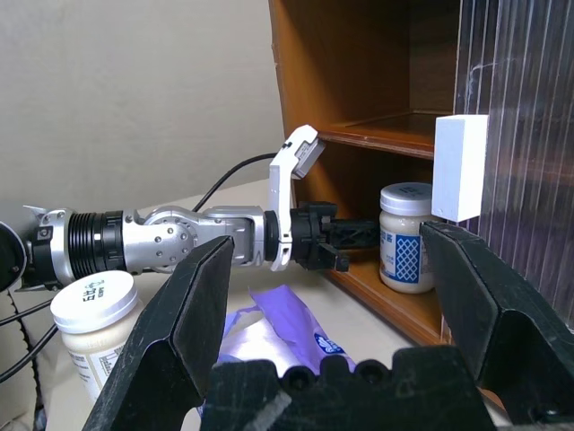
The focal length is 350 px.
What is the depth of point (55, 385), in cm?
26.6
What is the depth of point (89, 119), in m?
0.855
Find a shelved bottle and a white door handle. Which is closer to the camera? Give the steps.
Shelved bottle: pixel (405, 237), depth ~ 29.8 cm
White door handle: pixel (461, 167), depth ~ 18.6 cm
Compare the depths: 18.6 < 29.8
Answer: white door handle
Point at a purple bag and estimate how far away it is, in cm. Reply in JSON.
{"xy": [277, 327], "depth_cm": 22.5}
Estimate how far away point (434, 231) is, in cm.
10.2
